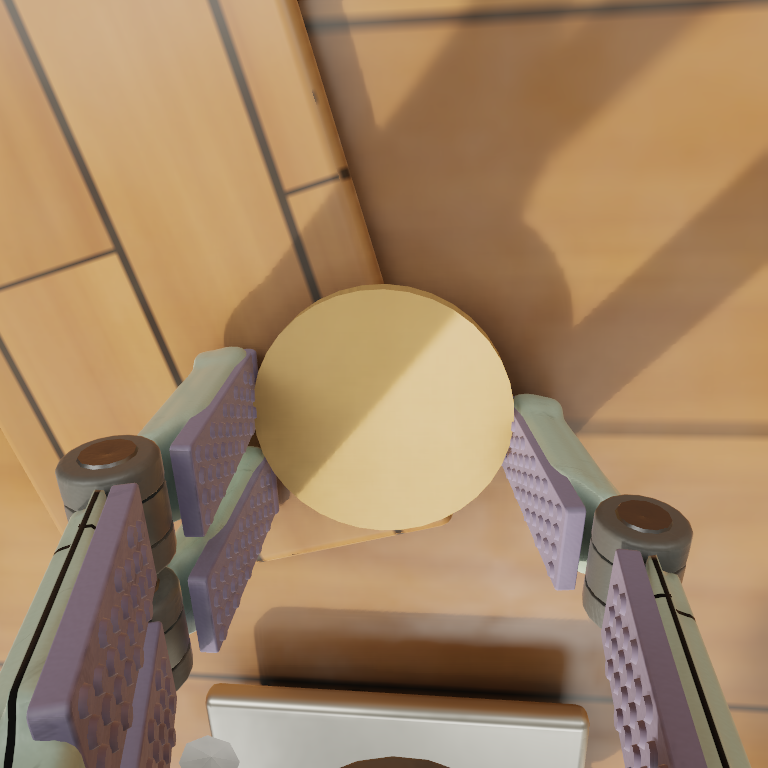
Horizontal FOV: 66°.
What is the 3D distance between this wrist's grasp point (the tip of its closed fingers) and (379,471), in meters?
0.009

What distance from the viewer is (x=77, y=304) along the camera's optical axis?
0.458ft

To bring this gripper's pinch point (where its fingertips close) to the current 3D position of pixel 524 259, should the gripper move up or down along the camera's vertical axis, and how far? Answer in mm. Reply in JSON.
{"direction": "up", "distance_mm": 46}

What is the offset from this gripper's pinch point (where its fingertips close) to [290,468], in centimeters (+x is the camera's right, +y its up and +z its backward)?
(-2.2, -0.2, -1.0)

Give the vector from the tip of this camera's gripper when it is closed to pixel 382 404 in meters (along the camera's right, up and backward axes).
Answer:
(0.000, 0.013, -0.003)

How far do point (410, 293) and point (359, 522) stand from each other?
0.192 ft

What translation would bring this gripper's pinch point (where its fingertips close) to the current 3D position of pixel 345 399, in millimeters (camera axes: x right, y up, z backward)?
(-9, 14, -3)

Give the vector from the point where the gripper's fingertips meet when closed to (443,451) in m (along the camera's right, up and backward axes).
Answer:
(0.014, 0.002, -0.006)

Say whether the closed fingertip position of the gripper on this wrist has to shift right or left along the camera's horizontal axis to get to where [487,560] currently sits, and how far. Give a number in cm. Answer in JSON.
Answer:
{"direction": "right", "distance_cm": 2.9}

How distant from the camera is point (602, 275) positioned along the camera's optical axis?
133 millimetres

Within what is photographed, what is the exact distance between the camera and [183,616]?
0.104 metres

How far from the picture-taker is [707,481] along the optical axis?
14.9 cm

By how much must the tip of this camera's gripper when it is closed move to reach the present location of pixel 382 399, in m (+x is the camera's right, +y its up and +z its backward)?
(0.000, 0.014, -0.002)

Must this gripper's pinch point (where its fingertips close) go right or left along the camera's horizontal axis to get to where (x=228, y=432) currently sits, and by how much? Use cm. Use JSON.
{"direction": "left", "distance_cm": 3.0}

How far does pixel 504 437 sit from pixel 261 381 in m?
0.057

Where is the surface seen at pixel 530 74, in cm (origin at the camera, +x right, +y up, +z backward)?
(3.0, 6.3, -12.0)

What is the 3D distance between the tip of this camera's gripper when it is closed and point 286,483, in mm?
27

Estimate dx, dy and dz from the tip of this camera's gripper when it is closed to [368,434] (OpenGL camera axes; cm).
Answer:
(-0.3, 0.6, -0.5)

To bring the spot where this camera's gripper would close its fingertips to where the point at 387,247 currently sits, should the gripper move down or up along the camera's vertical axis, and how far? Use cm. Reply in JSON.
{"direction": "up", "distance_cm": 4.9}

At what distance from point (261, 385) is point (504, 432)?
0.057 meters
